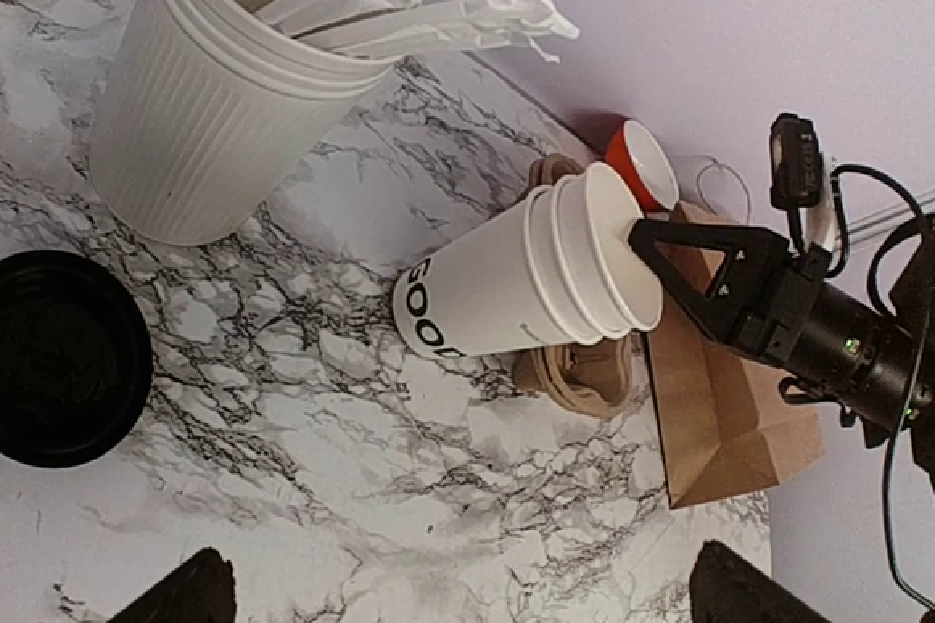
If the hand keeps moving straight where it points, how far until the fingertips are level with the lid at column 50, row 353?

The lid at column 50, row 353 is 9.8 centimetres ahead.

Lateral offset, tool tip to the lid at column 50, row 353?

For the lid at column 50, row 353: 17.4 centimetres to the left.

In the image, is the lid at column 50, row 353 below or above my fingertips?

The lid at column 50, row 353 appears above the fingertips in the image.

